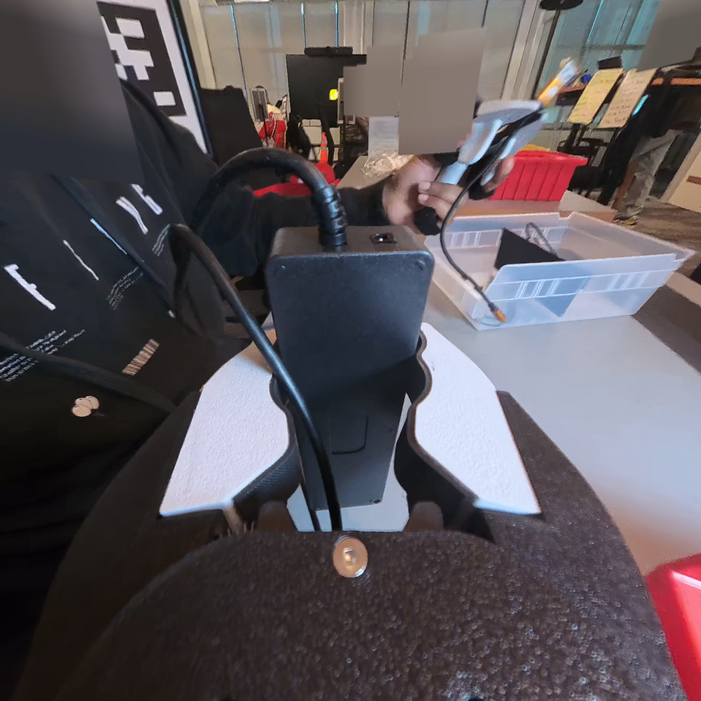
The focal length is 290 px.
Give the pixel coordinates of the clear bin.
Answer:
[569,280]

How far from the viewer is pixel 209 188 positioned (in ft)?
0.267

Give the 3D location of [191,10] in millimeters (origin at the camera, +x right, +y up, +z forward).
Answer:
(-2563, 5469, 4729)

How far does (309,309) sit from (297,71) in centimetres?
665.5

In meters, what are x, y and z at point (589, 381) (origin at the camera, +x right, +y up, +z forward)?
(0.280, -0.036, 0.344)

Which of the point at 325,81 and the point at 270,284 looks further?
the point at 325,81

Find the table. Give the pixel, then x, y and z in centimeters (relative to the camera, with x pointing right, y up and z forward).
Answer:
[569,398], at (23.9, -5.3, 32.2)

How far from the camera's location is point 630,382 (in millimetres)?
343

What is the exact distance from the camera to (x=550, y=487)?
64mm

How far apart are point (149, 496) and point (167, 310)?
0.942 ft

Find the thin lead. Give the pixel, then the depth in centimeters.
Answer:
[265, 341], 9.2 centimeters

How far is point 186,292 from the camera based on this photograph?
12.81 inches

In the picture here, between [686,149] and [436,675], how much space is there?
686.5cm

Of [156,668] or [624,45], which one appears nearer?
[156,668]

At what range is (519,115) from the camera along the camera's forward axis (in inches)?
11.07

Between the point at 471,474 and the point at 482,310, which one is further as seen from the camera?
the point at 482,310

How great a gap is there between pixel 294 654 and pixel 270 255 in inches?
3.04

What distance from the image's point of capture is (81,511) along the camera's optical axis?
0.227m

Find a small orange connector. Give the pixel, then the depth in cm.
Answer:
(497, 314), 39.8 cm

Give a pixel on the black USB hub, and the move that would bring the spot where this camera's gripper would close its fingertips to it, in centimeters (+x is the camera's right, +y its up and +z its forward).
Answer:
(347,341), offset (0.0, -0.5, -4.8)

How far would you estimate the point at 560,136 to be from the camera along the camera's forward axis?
444.1 cm

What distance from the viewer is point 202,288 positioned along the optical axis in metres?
0.354
